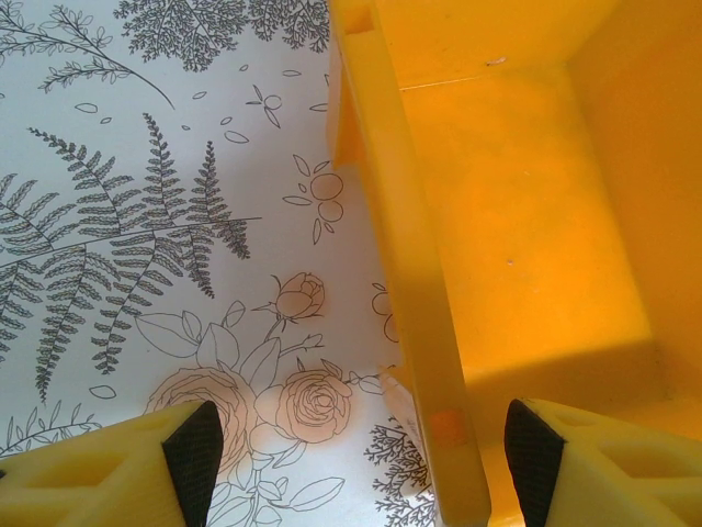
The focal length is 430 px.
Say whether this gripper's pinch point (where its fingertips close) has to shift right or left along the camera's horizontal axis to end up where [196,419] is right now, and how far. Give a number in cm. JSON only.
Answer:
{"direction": "left", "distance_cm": 3.2}

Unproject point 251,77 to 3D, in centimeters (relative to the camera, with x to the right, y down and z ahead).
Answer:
(-4.2, -7.7, 17.5)

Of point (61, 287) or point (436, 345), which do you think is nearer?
point (436, 345)

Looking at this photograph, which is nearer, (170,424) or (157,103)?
(170,424)

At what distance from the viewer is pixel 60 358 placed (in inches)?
5.99

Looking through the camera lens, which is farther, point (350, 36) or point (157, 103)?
point (157, 103)

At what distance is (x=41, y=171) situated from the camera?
163 millimetres

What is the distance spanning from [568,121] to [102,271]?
0.20 m

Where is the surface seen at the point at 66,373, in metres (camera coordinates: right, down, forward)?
(-0.103, 0.039, 0.151)

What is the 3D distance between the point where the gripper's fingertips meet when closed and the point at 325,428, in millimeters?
67

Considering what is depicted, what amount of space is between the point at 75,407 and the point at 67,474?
0.327ft

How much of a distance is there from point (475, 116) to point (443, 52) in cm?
3.0

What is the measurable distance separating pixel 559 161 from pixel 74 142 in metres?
0.20

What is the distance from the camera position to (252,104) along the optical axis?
17.3cm

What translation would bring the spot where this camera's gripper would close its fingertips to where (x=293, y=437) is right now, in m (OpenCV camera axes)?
(-0.024, 0.028, 0.060)

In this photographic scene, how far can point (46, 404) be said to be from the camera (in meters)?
0.15

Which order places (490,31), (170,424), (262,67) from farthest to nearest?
(262,67), (490,31), (170,424)

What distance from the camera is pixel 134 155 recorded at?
0.17 m

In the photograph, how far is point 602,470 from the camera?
0.200ft

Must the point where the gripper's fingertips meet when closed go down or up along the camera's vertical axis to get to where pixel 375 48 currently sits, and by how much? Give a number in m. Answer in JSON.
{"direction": "up", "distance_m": 0.082}

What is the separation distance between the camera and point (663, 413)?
0.515 ft

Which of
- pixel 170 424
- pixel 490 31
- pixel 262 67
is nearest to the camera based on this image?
pixel 170 424

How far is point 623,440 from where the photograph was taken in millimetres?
69

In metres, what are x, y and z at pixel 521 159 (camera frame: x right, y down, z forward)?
(0.068, -0.043, 0.174)

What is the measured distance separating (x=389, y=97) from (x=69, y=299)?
13.8cm

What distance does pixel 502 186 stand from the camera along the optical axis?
0.17 metres

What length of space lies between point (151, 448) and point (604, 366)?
0.524 ft
